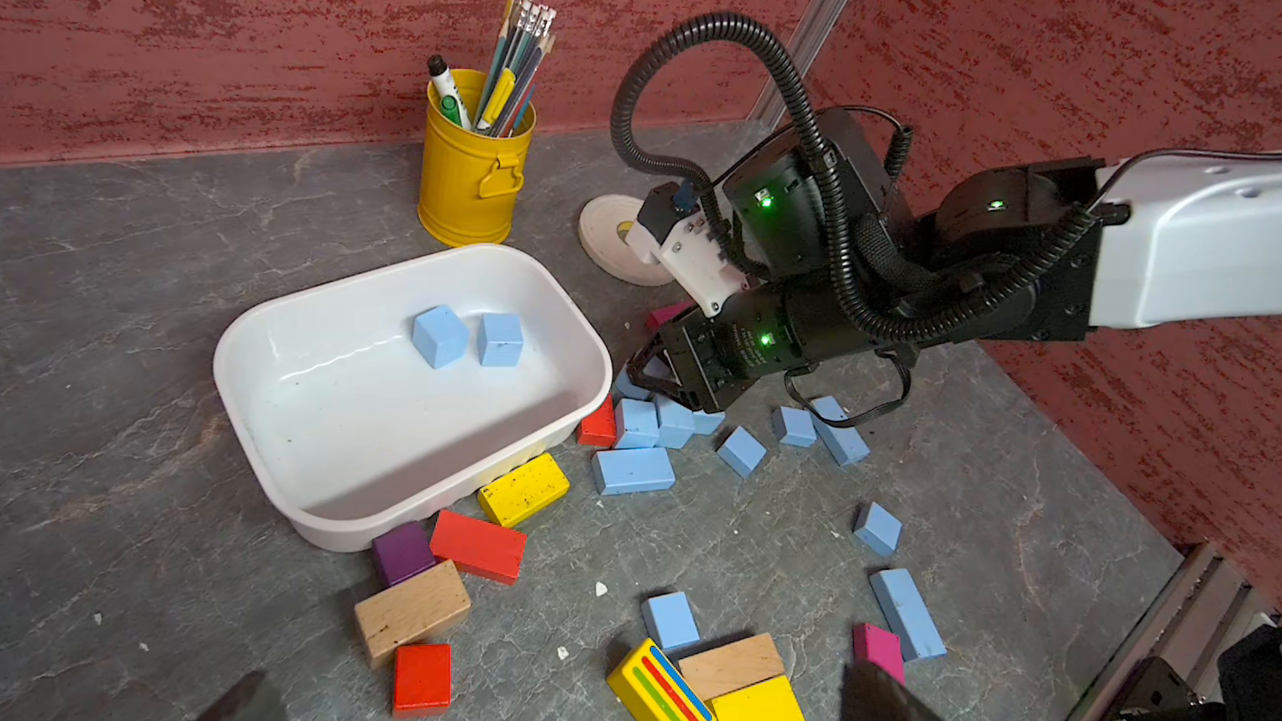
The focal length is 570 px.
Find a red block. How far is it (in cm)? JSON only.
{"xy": [481, 547], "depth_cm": 36.8}
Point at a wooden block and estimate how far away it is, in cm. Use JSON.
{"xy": [420, 606], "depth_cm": 32.4}
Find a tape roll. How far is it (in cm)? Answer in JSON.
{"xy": [610, 211], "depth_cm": 62.0}
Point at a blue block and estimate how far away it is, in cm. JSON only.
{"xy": [896, 592], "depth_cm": 43.8}
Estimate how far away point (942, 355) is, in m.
0.659
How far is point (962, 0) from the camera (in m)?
0.666
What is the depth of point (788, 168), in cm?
29.6
